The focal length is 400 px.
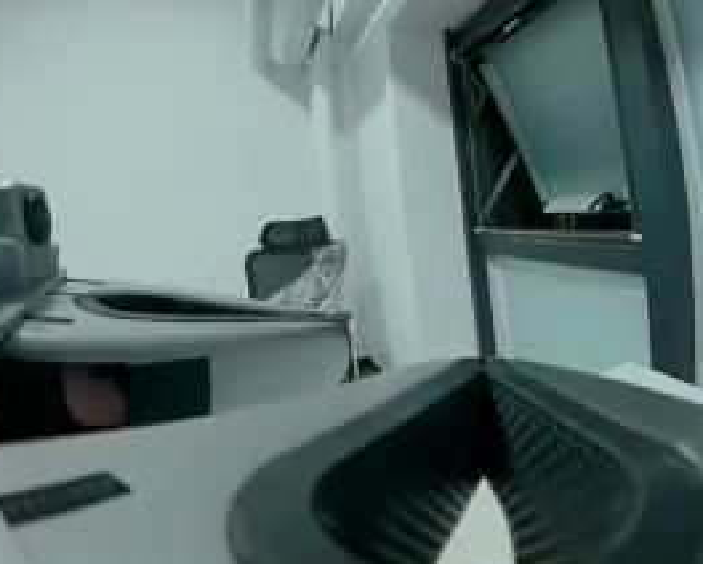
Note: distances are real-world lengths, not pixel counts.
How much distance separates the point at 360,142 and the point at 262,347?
2038 mm

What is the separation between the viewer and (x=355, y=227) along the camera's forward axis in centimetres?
220.3

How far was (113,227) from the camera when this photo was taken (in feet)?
7.58

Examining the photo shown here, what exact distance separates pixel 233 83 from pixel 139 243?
1.08 meters

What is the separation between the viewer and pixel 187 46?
2.21 m

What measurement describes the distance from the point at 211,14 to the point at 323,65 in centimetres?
90.1

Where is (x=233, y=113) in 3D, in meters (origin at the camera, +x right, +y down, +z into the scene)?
(-0.756, -0.972, 2.341)

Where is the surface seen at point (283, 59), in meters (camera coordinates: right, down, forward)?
(-0.467, -1.282, 2.213)

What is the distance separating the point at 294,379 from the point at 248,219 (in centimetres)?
242.3

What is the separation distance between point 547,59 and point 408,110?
58.2 centimetres

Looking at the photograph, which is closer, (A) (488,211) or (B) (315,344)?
(B) (315,344)

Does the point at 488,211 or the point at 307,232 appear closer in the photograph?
the point at 488,211

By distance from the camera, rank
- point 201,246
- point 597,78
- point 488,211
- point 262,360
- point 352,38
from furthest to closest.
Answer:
point 201,246
point 352,38
point 488,211
point 597,78
point 262,360

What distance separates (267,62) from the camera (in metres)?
2.28

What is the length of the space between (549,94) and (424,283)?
2.898 feet

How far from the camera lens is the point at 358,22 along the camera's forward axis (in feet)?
5.60

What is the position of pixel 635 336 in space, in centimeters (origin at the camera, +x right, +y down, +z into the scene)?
(73.3, 18.8, 92.4)

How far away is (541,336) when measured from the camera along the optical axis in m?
1.36

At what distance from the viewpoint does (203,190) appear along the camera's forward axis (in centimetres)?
237.8

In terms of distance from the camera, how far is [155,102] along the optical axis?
2239mm

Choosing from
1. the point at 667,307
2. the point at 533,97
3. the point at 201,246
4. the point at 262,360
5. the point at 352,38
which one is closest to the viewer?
the point at 262,360

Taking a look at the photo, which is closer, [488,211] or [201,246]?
[488,211]

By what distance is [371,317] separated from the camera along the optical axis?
7.772ft
